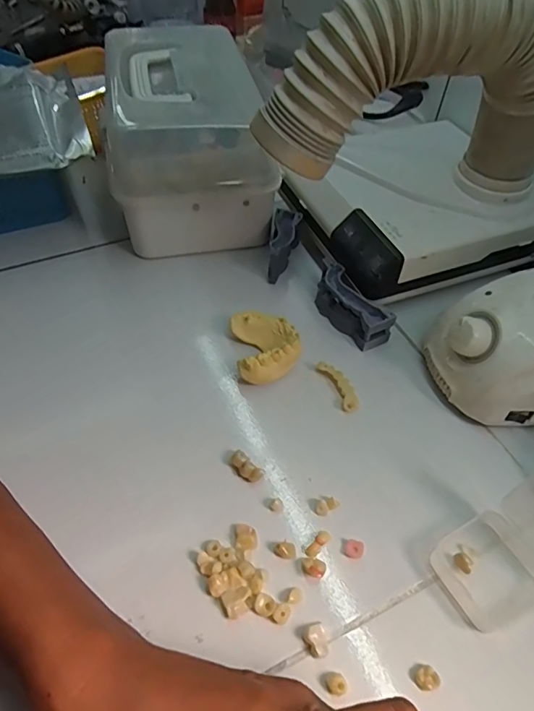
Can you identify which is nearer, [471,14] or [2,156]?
[471,14]

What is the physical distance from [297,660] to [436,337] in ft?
0.825

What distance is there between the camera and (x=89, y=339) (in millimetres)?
530

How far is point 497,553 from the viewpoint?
0.307m

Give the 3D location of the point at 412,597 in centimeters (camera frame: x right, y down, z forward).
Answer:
(8.9, 14.8, 28.9)

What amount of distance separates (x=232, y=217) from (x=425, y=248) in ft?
0.595

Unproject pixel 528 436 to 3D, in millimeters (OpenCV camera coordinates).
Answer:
(199, 62, 360)

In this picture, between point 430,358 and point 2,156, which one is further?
point 2,156

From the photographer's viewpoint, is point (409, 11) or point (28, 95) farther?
point (28, 95)

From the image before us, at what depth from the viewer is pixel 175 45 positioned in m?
0.497

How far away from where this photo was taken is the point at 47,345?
0.535m

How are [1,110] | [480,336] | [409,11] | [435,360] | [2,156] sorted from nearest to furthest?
[409,11], [480,336], [435,360], [2,156], [1,110]

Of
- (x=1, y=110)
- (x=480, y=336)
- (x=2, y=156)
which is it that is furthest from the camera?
(x=1, y=110)

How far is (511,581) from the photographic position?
29.6 centimetres

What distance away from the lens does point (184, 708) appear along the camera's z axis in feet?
0.629

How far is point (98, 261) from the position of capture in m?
0.478

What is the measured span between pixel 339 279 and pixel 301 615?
0.880 feet

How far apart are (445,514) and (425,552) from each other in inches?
1.19

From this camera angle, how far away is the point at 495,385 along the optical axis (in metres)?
0.338

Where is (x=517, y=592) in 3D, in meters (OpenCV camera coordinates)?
(0.155, 0.146, 0.292)

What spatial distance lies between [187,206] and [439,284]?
0.793 feet

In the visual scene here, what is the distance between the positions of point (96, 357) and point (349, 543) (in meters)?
0.372

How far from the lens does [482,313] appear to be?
1.151ft
